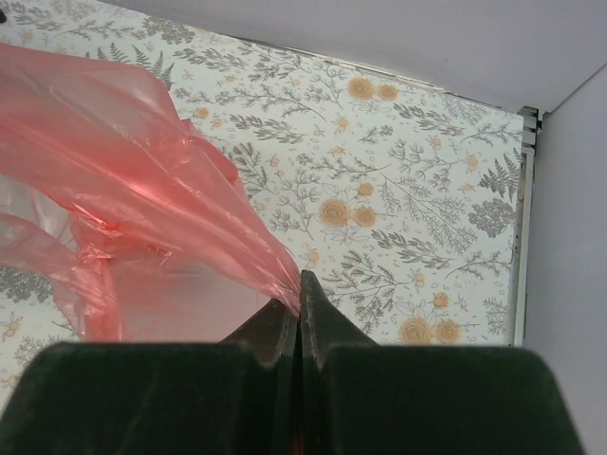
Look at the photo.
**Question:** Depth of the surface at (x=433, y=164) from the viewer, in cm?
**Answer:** around 52.5 cm

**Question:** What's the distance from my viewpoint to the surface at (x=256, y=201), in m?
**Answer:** around 0.488 m

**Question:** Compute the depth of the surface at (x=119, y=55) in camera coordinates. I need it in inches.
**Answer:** around 21.2 in

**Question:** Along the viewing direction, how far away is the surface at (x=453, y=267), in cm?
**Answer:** around 48.3 cm

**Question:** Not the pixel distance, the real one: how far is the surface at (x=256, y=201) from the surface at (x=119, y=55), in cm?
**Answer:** around 30.5 cm

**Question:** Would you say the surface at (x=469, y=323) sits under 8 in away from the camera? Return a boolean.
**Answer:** false

